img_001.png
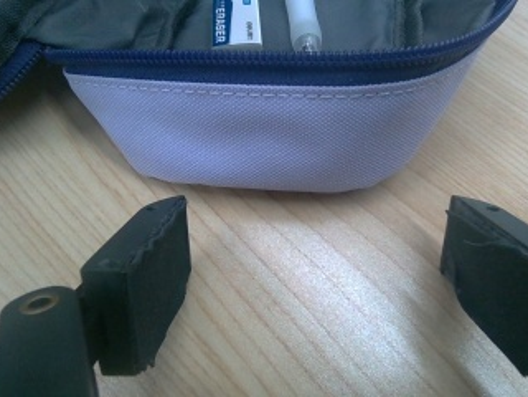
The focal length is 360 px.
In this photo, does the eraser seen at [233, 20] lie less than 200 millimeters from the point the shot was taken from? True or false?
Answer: true
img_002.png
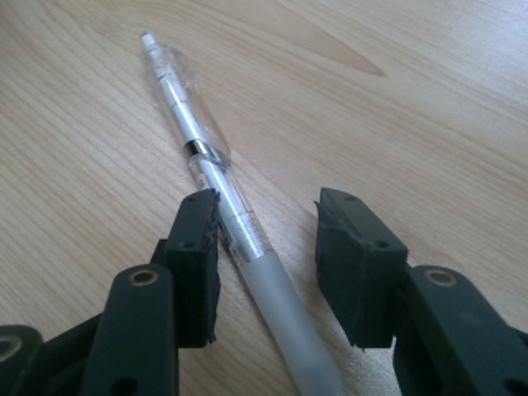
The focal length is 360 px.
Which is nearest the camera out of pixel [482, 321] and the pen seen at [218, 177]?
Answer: pixel [482, 321]
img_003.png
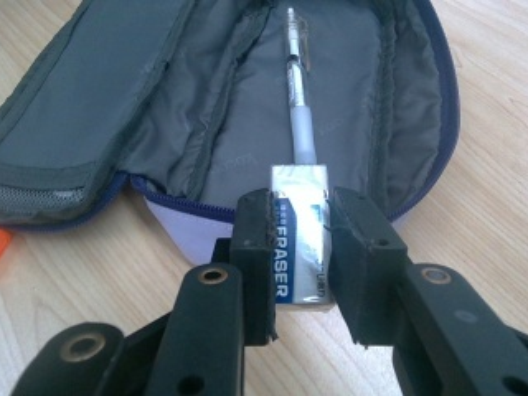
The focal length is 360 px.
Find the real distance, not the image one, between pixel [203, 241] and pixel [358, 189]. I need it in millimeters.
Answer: 80 millimeters
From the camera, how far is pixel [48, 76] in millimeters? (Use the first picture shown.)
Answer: 148 millimeters
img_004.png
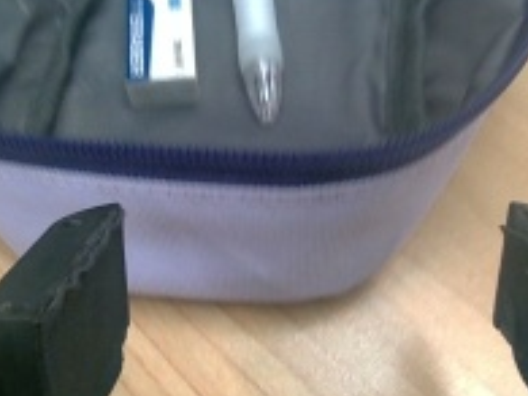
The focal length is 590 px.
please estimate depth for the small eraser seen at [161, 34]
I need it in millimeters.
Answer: 152 millimeters
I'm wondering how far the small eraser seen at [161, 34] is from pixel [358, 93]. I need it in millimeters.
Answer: 53 millimeters
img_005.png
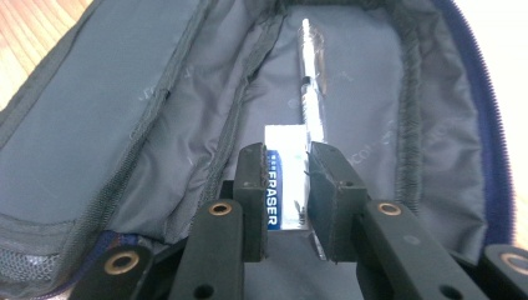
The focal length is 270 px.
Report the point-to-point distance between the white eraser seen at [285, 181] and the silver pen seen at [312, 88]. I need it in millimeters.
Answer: 80 millimeters
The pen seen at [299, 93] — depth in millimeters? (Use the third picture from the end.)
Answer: 208 millimeters
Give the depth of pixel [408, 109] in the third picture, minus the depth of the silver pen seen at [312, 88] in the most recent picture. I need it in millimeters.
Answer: 46 millimeters
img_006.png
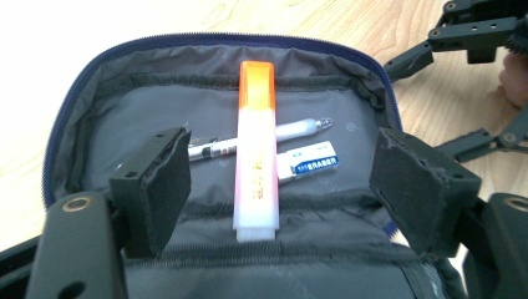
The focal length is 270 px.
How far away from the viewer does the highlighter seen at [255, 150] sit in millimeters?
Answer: 168 millimeters
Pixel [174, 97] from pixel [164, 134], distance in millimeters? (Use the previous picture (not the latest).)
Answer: 20 millimeters
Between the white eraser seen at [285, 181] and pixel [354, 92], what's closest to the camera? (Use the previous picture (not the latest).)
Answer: the white eraser seen at [285, 181]
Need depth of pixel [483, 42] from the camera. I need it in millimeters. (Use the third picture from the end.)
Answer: 143 millimeters
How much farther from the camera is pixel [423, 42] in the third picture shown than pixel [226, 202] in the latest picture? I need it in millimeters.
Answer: 37 millimeters
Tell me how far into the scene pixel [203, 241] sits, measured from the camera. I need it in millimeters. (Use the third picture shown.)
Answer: 158 millimeters
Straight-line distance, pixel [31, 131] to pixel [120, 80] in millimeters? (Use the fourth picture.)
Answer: 27 millimeters
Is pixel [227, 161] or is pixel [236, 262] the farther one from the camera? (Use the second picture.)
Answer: pixel [227, 161]
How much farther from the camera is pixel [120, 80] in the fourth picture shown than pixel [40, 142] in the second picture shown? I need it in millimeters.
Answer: 36 millimeters
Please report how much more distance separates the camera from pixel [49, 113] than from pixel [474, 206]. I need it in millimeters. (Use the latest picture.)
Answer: 123 millimeters
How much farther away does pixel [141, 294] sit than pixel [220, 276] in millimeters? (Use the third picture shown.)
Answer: 99 millimeters
